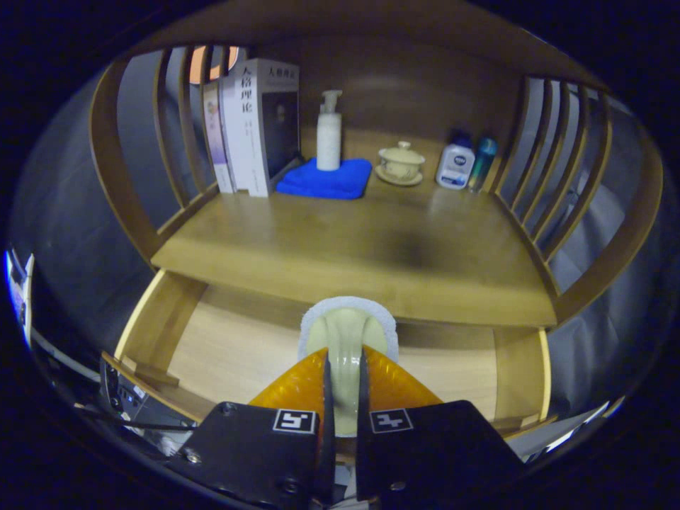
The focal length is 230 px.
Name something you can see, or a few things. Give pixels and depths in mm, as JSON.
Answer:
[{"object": "slim teal bottle", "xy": [484, 161], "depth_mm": 335}, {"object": "cream lidded cup", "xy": [400, 161], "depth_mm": 333}, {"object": "open drawer", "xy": [229, 347], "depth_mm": 266}, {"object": "white pump bottle", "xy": [329, 134], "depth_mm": 348}, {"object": "folded blue cloth", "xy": [328, 180], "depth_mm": 340}, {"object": "small white bottle", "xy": [455, 164], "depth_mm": 349}]

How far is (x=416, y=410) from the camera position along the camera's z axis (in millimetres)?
61

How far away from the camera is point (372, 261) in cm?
24.1

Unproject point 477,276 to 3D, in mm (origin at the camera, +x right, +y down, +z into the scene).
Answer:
(157, 28, 226)

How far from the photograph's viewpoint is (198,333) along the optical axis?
0.275 meters

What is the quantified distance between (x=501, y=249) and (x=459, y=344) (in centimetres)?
16.8

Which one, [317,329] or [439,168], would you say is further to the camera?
[439,168]

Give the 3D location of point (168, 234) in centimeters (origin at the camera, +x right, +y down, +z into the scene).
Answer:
(-24.7, -3.6, 25.8)

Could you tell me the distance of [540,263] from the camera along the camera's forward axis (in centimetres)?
22.4

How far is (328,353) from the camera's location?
5.21 inches

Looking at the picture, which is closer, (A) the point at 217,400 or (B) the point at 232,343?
(A) the point at 217,400

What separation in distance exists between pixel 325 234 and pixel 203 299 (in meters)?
0.241

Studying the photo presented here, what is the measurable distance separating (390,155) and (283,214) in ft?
0.688

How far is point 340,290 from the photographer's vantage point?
0.212 metres

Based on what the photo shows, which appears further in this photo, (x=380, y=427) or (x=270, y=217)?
(x=270, y=217)

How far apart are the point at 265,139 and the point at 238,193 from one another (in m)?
0.121

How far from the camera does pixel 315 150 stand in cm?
42.1

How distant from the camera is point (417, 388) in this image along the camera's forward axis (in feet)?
0.280
